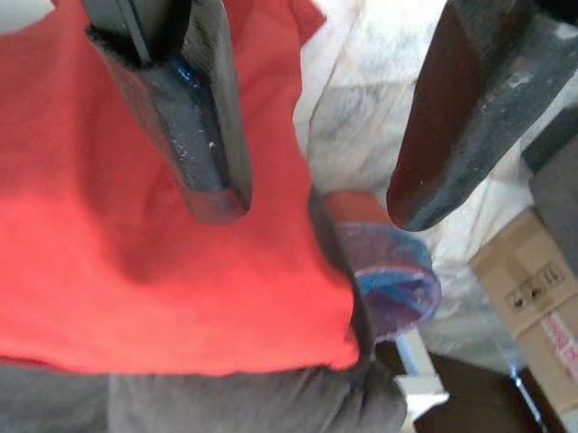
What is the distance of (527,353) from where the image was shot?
2.801 ft

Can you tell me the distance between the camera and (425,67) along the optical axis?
0.259ft

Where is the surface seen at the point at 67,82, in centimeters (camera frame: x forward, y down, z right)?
(23.5, -9.2, -15.0)

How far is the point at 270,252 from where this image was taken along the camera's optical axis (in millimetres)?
229

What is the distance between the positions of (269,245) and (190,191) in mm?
156

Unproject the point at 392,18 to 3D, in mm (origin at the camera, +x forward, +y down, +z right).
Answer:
(570, -328, 163)

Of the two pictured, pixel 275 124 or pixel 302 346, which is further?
pixel 275 124

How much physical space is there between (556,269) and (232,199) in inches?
38.13

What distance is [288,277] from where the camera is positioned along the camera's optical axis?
8.98 inches

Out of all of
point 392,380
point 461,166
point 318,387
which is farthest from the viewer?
point 392,380

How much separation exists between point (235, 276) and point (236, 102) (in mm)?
152

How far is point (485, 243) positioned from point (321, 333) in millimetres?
915

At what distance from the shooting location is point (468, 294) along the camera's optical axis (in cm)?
117.6

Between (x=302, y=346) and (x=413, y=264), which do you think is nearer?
(x=302, y=346)

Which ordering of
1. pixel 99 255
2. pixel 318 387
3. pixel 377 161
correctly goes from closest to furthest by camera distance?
pixel 99 255
pixel 318 387
pixel 377 161

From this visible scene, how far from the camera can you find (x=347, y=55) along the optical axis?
605 millimetres

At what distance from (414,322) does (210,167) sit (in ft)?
2.475

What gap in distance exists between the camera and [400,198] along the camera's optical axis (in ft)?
0.319

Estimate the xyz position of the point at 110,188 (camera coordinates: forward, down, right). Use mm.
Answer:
(200, -18, -102)

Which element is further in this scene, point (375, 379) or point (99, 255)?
point (375, 379)

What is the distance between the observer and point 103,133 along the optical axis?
0.217 meters

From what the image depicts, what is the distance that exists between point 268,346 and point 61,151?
168 millimetres

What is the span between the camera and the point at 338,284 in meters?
0.247
